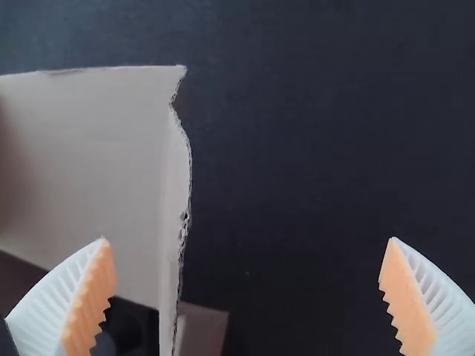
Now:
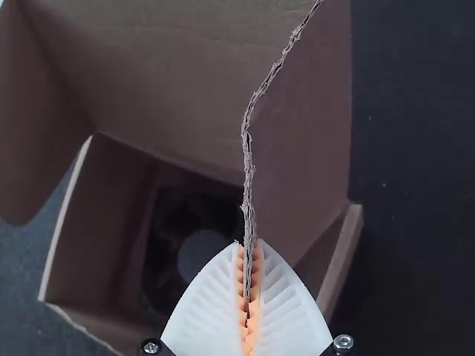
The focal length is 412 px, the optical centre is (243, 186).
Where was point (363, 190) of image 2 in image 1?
[228, 279]
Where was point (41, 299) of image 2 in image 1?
out of view
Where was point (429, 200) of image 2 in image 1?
[296, 281]
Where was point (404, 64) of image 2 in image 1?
[267, 143]
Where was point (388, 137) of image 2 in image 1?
[250, 223]
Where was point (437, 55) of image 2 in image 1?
[304, 125]
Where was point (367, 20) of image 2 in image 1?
[231, 99]
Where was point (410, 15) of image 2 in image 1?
[277, 84]
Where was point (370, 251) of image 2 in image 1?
[240, 334]
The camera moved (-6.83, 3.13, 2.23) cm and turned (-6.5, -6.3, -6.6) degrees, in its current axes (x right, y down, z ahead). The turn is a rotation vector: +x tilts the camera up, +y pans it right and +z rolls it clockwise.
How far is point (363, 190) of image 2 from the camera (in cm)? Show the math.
Match in image 1: (228, 279)
Lens distortion: too large to triangulate
Depth ~ 27.7 cm
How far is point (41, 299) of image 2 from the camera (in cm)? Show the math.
Match in image 1: out of view, so can't triangulate
Depth ~ 23.3 cm
